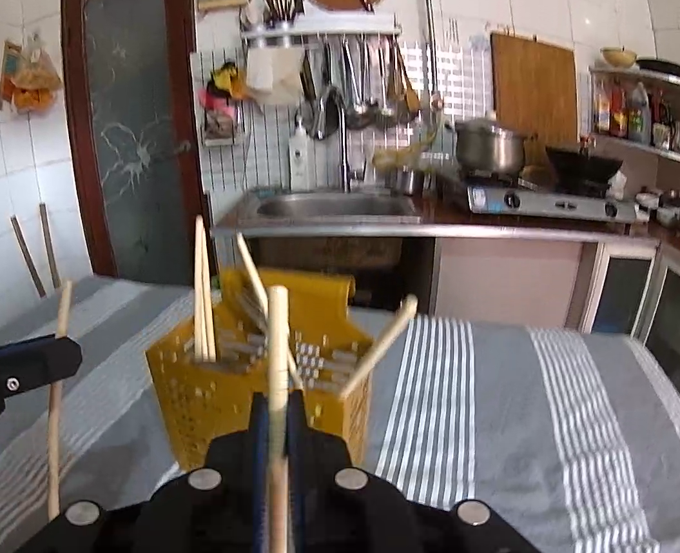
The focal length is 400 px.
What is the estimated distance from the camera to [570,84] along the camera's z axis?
4.554 feet

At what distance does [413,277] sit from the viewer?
125.7cm

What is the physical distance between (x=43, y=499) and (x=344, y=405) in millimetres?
283

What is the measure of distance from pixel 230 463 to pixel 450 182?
1275 mm

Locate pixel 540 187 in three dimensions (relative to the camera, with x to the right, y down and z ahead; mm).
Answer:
(684, -300, 1194)

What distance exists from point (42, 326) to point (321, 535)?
0.622m

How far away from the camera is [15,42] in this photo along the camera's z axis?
44.04 inches

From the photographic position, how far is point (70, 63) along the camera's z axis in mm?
1278

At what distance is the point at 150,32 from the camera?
1.281 metres

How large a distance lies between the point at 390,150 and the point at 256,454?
1495 millimetres

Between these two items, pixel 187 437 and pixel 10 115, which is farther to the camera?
pixel 10 115

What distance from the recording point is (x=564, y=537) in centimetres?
22.6

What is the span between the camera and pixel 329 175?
1490mm

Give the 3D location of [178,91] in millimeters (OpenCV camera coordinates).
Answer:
(-620, -760, 1384)

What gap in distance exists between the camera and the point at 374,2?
1274 mm

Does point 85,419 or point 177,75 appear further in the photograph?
point 177,75

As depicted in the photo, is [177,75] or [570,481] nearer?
[570,481]

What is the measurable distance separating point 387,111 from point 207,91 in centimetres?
69.2

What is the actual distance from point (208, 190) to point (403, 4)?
1.119m

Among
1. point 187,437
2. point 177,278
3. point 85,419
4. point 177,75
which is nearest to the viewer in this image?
point 187,437

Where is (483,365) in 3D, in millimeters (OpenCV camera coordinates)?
(175, 103, 449)

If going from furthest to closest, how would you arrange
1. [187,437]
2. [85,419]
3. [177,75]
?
[177,75] → [85,419] → [187,437]

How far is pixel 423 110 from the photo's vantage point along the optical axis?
142.2cm
